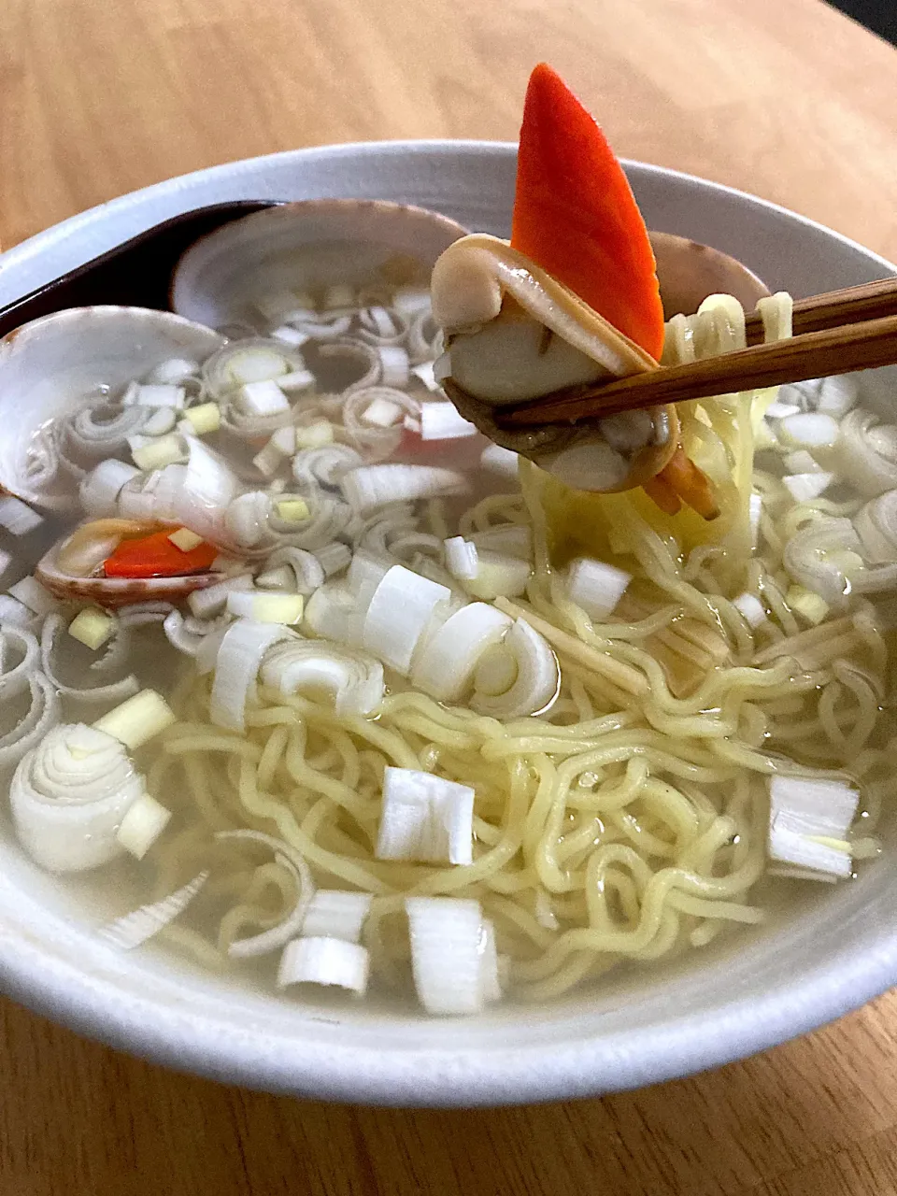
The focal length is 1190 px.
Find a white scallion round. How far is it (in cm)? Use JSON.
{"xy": [73, 798], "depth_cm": 17.6}
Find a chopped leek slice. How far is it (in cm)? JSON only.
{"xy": [452, 955], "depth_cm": 16.2}
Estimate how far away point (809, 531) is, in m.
0.206
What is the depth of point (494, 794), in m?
0.180
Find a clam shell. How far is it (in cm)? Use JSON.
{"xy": [307, 255], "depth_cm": 24.8}
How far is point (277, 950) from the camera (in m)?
0.165
